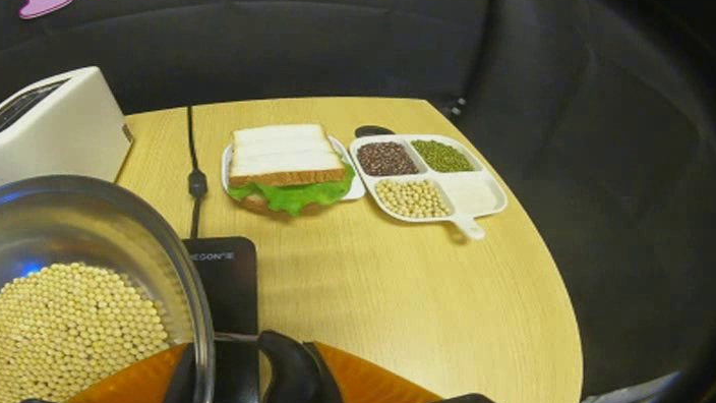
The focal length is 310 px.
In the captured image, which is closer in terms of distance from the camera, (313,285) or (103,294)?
(103,294)

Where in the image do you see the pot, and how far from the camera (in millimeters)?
[44,226], 126 millimeters

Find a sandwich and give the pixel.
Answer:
[288, 165]

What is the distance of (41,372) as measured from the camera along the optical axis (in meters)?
0.074

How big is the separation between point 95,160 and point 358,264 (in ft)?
0.898

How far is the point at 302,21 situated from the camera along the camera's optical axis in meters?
0.441

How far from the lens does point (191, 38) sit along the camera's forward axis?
39.8 cm

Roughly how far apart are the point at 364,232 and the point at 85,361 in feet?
0.791

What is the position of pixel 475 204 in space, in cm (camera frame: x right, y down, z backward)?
(14.2, -0.3, -33.7)

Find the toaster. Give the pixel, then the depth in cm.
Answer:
(44,124), 13.0 cm

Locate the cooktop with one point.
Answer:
[223, 272]

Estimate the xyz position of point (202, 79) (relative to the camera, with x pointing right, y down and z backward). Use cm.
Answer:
(-25.5, -26.8, -47.2)

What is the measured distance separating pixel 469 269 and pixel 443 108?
21.69 inches

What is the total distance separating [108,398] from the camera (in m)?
0.052

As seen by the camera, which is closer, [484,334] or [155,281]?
[155,281]

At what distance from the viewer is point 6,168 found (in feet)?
0.361

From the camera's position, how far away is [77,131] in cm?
18.0

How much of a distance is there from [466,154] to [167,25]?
0.518 meters

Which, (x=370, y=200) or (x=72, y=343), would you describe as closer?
(x=72, y=343)

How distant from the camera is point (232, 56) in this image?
45.8cm

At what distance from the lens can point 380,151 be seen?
358 millimetres
